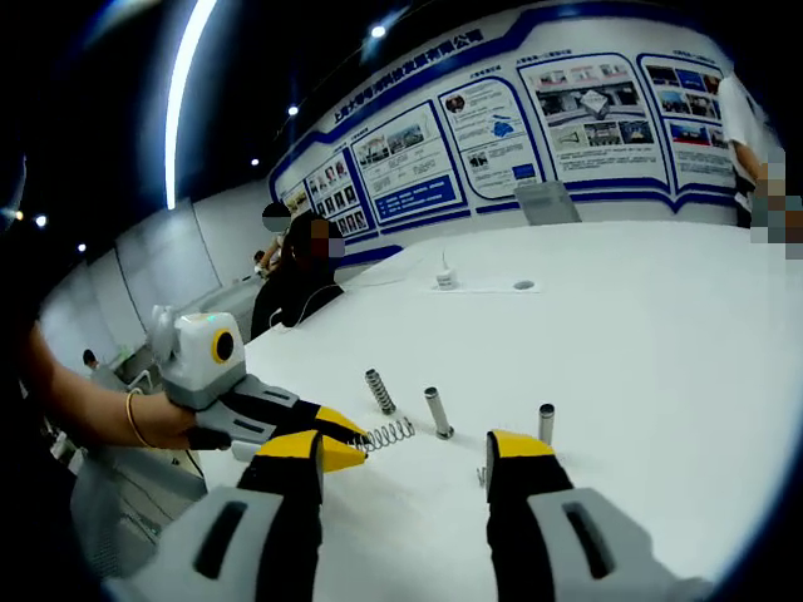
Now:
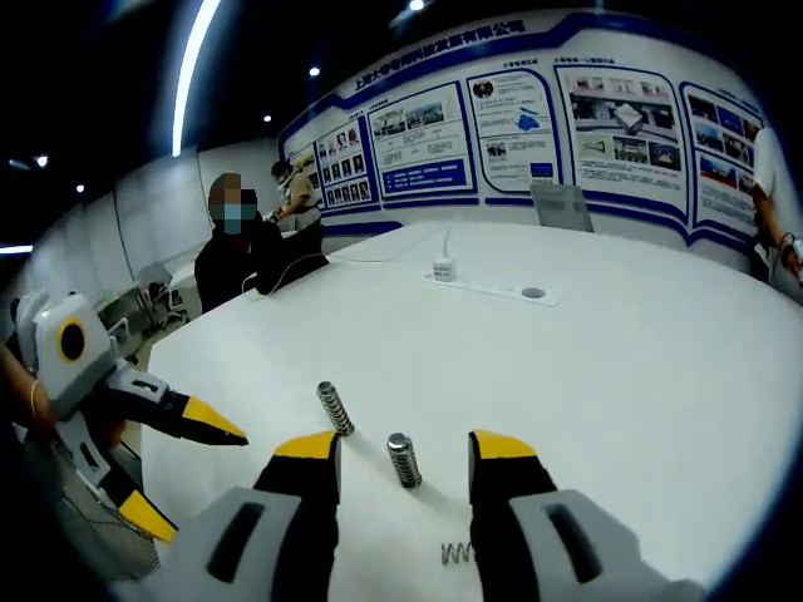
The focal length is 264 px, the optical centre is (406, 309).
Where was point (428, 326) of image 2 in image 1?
[440, 326]
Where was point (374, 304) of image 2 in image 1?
[392, 318]
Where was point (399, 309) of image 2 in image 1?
[414, 318]
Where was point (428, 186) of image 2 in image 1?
[420, 206]
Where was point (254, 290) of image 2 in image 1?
[280, 324]
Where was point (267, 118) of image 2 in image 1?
[255, 161]
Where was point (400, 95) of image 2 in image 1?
[379, 122]
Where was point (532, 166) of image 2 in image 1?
[514, 169]
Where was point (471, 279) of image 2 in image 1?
[471, 283]
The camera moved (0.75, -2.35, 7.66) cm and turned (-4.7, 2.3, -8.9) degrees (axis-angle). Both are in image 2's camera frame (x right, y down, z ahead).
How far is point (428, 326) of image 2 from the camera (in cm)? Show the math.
Same point in image 1: (440, 326)
Lens distortion: small
Without the rotation = (440, 326) rotated by (4.7, -2.3, 8.9) degrees = (428, 309)
Shift in y = 309 - 326 = -17 px
Pixels from centre = 309 - 309 = 0 px
Depth = (focal length × move down - pixels from centre × move ahead) / shift = (264 × (-2.35) - 0 × 7.66) / (-17) = (-620.4 - 0) / (-17) = -620.4 / (-17) = 36.5 cm
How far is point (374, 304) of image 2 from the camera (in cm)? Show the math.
Same point in image 1: (392, 318)
Lens distortion: small
Without the rotation = (392, 318) rotated by (4.7, -2.3, 8.9) degrees = (382, 293)
Shift in y = 293 - 304 = -11 px
Pixels from centre = 293 - 309 = -16 px
Depth = (focal length × move down - pixels from centre × move ahead) / shift = (264 × (-2.35) - (-16) × 7.66) / (-11) = (-620.4 - (-122.56)) / (-11) = -497.84 / (-11) = 45.3 cm
